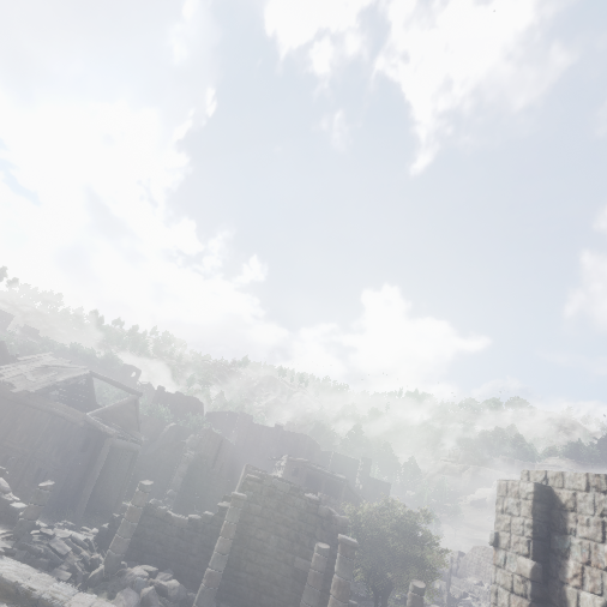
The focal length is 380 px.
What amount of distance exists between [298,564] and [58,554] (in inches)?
355

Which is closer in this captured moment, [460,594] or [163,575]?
[163,575]

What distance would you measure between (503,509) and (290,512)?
10033mm

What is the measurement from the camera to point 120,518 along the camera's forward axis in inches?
604

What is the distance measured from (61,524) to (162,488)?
23.9 meters

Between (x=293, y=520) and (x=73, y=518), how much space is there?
44.8 ft

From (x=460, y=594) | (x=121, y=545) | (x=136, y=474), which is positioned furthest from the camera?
(x=460, y=594)

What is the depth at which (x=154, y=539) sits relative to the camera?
15264mm

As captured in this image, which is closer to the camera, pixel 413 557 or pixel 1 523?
pixel 1 523

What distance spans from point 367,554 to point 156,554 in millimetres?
18430

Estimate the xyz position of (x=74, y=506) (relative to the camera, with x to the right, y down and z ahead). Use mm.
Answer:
(-14771, 13149, 23451)

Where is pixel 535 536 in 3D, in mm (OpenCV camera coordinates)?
(4639, 4752, 8102)

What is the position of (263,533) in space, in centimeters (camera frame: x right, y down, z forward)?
(-179, 979, 1606)

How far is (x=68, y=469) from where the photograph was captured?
22.2 meters

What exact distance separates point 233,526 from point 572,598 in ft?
33.6

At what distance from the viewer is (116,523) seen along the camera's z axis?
15257 mm

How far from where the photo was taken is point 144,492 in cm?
1357

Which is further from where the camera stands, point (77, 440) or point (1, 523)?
point (77, 440)

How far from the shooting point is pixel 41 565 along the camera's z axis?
38.3 ft

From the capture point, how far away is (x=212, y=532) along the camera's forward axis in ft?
51.7

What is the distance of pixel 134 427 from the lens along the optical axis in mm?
30211

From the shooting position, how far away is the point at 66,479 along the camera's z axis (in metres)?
22.6

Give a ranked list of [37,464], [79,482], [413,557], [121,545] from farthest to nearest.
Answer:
[413,557] → [79,482] → [37,464] → [121,545]
